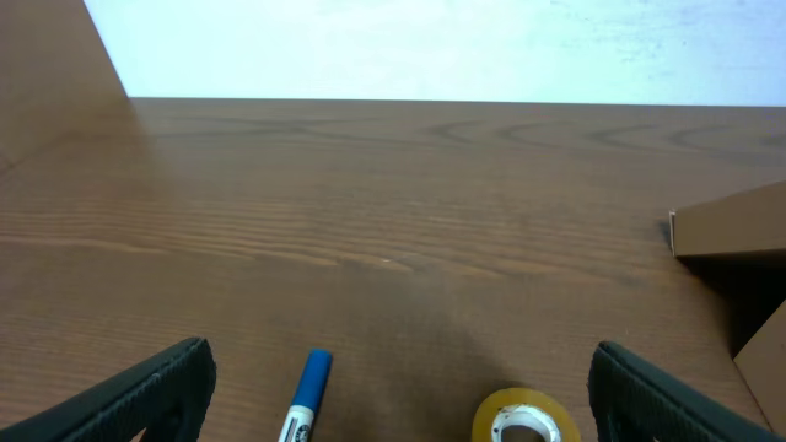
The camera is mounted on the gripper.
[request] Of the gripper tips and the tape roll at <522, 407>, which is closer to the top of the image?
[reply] The gripper tips.
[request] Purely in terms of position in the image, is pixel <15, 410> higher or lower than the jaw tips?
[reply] Lower.
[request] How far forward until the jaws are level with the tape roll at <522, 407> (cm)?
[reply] Approx. 8.1 cm.
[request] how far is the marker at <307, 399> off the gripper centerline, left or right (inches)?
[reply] Left 2.0 in.
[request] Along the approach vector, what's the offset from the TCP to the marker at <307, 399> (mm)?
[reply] Approx. 91 mm.
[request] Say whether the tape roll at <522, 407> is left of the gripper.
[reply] No.
